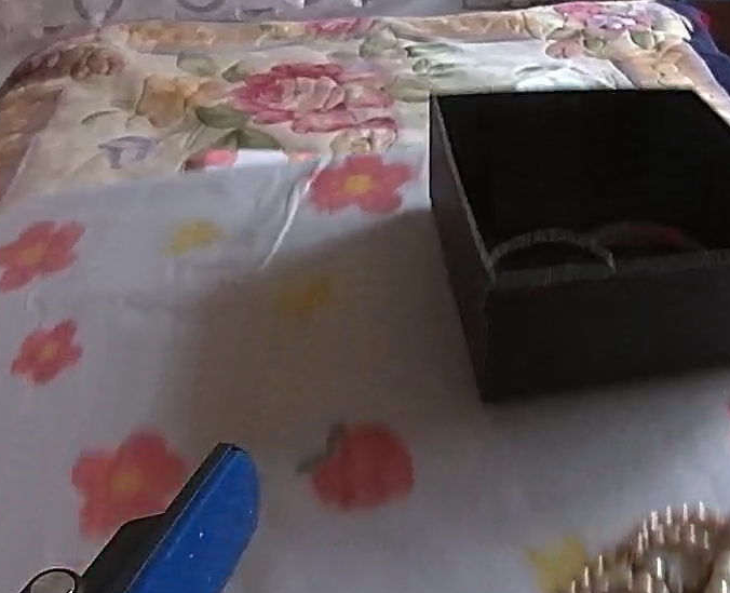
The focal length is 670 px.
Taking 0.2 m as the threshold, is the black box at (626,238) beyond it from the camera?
Yes
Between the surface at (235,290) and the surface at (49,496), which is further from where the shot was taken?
The surface at (235,290)
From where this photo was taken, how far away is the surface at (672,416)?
0.211 m
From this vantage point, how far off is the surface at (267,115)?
0.970 m
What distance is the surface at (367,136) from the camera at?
0.928 m
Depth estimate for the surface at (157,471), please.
0.213 m
